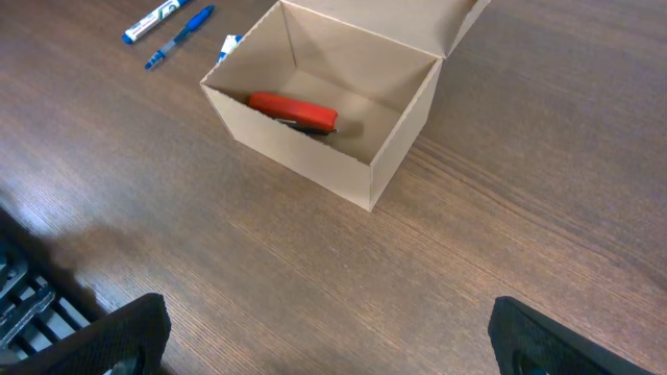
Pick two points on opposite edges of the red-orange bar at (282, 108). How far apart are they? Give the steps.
Real size: about 10.3 cm
Endpoints: (248, 100), (334, 121)
Apparent size = sqrt((334 - 248)^2 + (121 - 100)^2) = 89 px
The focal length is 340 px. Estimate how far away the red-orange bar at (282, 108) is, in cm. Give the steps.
Distance from the camera = focal length * real size / apparent size = 340 * 10.3 / 89 = 39.3 cm
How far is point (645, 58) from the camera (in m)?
0.410
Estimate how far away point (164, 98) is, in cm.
45.8
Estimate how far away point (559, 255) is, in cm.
32.4
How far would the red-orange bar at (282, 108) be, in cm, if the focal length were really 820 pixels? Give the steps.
Distance from the camera = focal length * real size / apparent size = 820 * 10.3 / 89 = 94.9 cm
